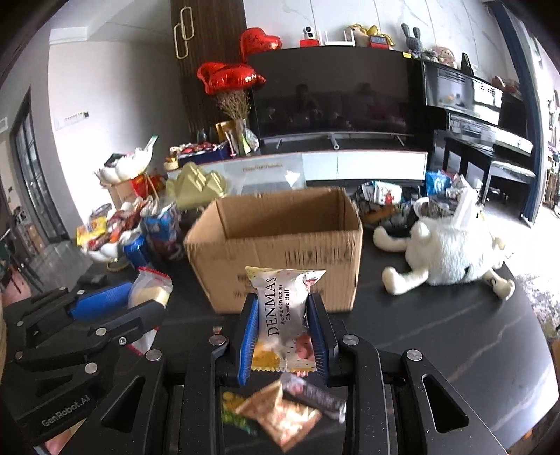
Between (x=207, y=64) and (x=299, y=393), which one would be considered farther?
(x=207, y=64)

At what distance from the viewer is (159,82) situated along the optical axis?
2.222 metres

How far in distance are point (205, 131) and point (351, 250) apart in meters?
1.815

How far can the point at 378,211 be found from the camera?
18.00 inches

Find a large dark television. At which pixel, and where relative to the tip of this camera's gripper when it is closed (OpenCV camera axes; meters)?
(336,95), offset (0.385, -1.098, 1.147)

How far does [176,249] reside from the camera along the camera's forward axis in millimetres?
481

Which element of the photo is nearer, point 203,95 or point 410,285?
point 410,285

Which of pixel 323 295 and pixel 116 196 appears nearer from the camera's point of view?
pixel 323 295

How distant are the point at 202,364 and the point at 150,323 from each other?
68 millimetres

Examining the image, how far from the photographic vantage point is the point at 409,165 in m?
1.246

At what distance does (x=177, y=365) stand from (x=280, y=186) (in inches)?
19.69

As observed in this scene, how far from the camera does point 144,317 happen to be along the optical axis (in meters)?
0.102

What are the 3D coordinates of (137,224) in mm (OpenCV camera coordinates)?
(-373, -41, 459)

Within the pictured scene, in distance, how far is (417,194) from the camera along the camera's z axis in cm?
139.6

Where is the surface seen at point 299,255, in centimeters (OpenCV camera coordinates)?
(1.9, 1.8, 26.2)

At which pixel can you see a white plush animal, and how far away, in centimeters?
(452, 252), 28.7 centimeters

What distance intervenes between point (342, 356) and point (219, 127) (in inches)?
70.42

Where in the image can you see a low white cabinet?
(364, 165)

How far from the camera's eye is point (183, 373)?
0.062 meters

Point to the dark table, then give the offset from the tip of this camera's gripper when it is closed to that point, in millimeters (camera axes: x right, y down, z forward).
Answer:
[455, 333], offset (280, 114, 115)

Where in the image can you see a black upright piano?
(473, 105)

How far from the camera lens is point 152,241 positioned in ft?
1.484
